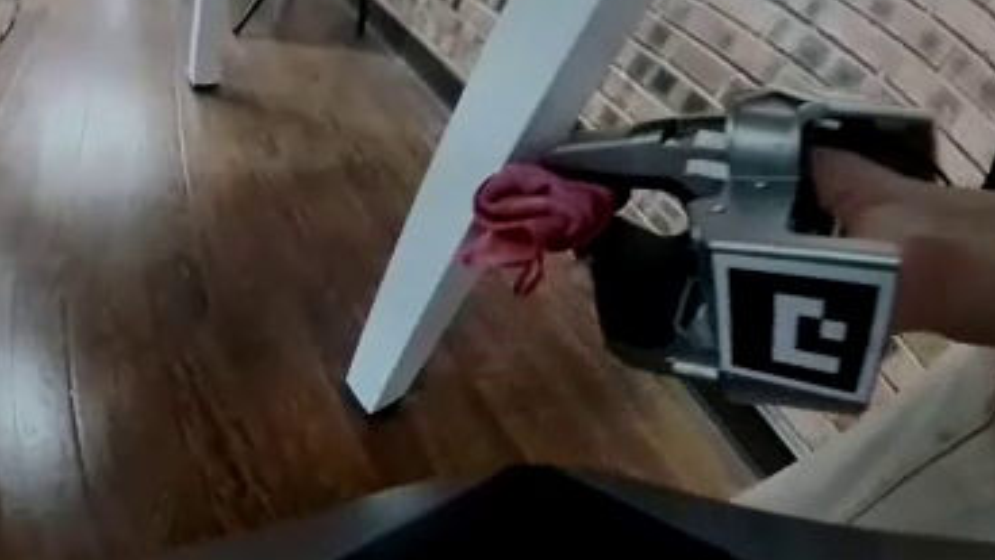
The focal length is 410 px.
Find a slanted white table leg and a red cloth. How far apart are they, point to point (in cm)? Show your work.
Slanted white table leg: pixel (563, 9), depth ~ 17.7 cm
Red cloth: pixel (528, 212), depth ~ 20.5 cm
Difference in the image plane ~ 9.8 cm
Depth difference = 20.5 - 17.7 = 2.8 cm
Distance = sqrt(difference in the image plane**2 + depth difference**2) = sqrt(9.8**2 + 2.8**2) = 10.2 cm
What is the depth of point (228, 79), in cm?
72.5
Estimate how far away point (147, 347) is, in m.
0.347
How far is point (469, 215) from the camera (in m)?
0.250
